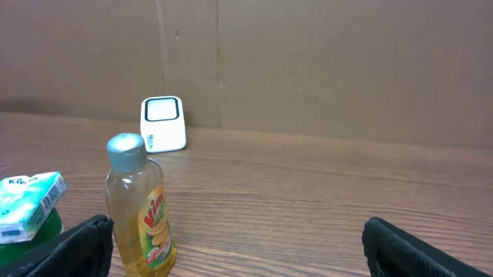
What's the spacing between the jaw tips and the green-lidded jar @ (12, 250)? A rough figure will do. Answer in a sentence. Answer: From the fingertips, the distance to the green-lidded jar @ (12, 250) comes to 248 mm.
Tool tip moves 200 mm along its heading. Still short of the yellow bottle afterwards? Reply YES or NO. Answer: NO
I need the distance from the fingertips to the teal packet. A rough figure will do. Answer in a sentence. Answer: Right now, the teal packet is 240 mm from the gripper tips.
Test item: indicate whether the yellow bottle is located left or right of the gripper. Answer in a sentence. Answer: To line up with the yellow bottle, the gripper must shift left.
